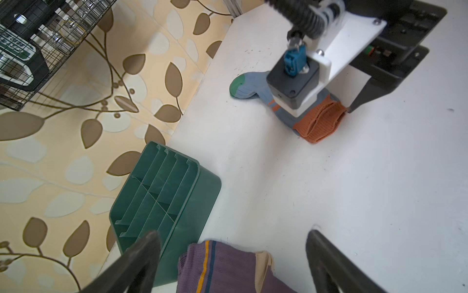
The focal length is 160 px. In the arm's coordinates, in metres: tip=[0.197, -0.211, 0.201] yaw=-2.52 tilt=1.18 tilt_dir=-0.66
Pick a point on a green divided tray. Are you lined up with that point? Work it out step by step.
Green divided tray: at (193, 203)
Where the gripper would land if lowered straight down: (313, 257)
Gap right in the image ≈ -0.183 m
Gap up in the image ≈ 0.088 m
Image right, in the arm's axes = (cos(yaw), sin(yaw)) = (cos(-2.52), sin(-2.52)) = (-0.813, -0.582)
Image up, in the arm's axes = (-sin(yaw), cos(yaw)) = (0.582, -0.813)
Move = gap right × image right + gap up × image up = -0.183 × (-0.813, -0.582) + 0.088 × (0.582, -0.813) = (0.200, 0.035) m
Goal = tip + move = (0.197, -0.211) + (0.200, 0.035) = (0.397, -0.176) m
Length of the move = √(0.200² + 0.035²) = 0.203 m
Lined up (within 0.02 m)? 0.203 ≥ 0.02, so no
